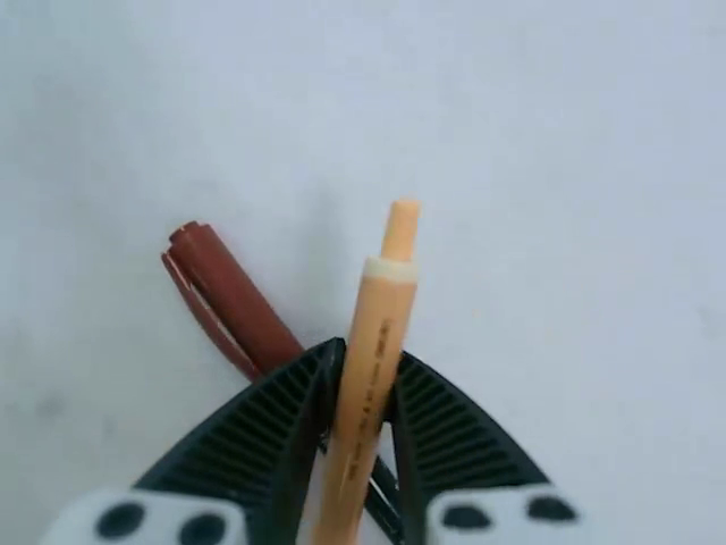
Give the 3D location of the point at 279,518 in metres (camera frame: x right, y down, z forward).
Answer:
(-0.017, 0.043, 0.090)

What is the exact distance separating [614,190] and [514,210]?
0.084 ft

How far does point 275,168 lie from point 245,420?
0.07 meters

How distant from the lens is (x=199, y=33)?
0.13 m

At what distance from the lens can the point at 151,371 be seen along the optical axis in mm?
149

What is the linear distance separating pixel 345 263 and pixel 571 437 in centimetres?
8.0

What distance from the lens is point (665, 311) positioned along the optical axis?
13.7cm

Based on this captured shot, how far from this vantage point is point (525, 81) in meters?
0.13

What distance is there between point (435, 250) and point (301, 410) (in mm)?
58

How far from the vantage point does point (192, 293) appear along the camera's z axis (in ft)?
0.44

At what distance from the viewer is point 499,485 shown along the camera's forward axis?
8.7 centimetres

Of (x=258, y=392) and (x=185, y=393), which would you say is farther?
(x=185, y=393)

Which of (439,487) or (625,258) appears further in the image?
(625,258)

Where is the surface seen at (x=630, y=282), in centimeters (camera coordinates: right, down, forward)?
(6.8, 0.2, 13.6)

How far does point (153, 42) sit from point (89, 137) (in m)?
0.03

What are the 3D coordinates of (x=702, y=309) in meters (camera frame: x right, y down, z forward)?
(0.087, 0.010, 0.136)

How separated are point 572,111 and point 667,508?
11.5cm

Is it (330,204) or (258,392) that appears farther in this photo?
(330,204)

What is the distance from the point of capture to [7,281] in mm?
147

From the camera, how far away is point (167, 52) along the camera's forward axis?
5.26 inches

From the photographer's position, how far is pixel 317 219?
0.14 metres
